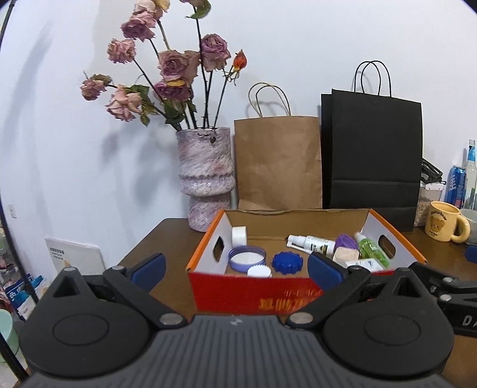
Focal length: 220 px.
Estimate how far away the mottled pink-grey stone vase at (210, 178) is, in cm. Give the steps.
Real span: about 12.6 cm
Edges: (180, 182), (234, 176)
Span in pixels = sqrt((234 - 180)^2 + (182 - 176)^2) = 54 px
Depth = focal length * real span / span in pixels = 220 * 12.6 / 54 = 51.3 cm
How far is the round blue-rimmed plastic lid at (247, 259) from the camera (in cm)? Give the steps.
Real span: about 6.5 cm
Edges: (229, 259), (265, 259)
Span in pixels = 265 - 229 = 36 px
Depth = focal length * real span / span in pixels = 220 * 6.5 / 36 = 39.7 cm
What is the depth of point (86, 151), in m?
0.636
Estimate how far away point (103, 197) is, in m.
0.679
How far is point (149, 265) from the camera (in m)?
0.117
